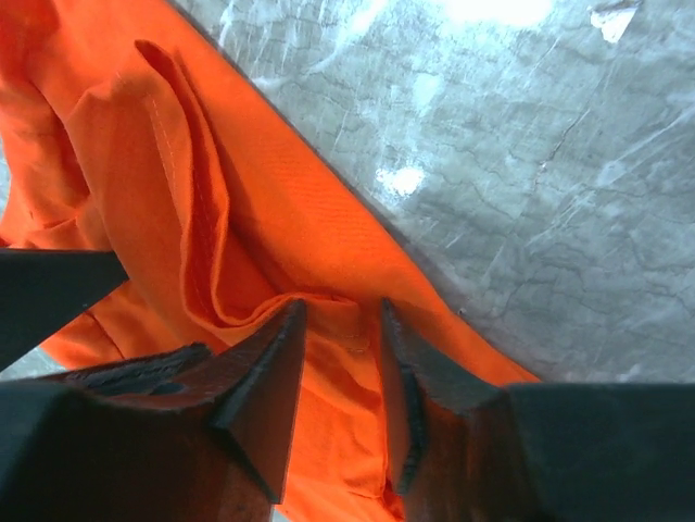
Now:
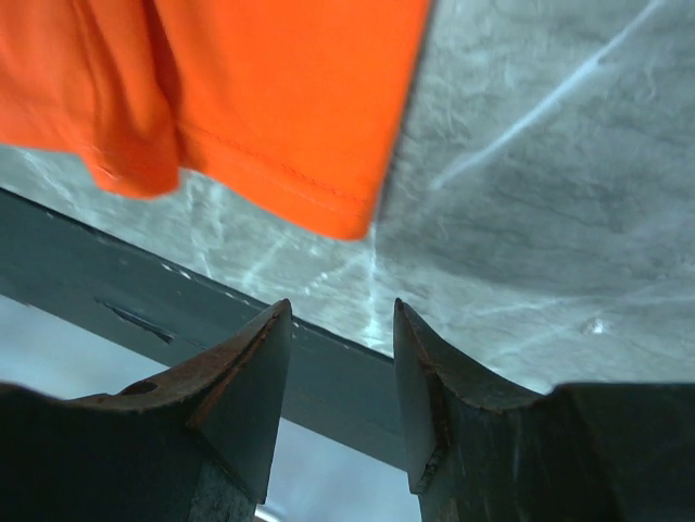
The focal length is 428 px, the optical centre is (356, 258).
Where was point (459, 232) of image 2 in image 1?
out of view
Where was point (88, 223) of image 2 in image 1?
out of view
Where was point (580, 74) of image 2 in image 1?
out of view
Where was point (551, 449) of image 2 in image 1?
on the gripper
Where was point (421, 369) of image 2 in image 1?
on the gripper
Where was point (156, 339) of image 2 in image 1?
out of view
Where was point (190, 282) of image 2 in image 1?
out of view
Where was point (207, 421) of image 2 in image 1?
on the gripper
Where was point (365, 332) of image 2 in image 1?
out of view
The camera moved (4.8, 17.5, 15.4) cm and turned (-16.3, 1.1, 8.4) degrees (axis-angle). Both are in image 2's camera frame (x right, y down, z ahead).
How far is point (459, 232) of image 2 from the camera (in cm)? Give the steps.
Match in image 1: out of view, so can't triangulate
Depth ≈ 15.1 cm
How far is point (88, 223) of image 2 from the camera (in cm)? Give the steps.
Match in image 1: out of view, so can't triangulate
Depth ≈ 23.0 cm
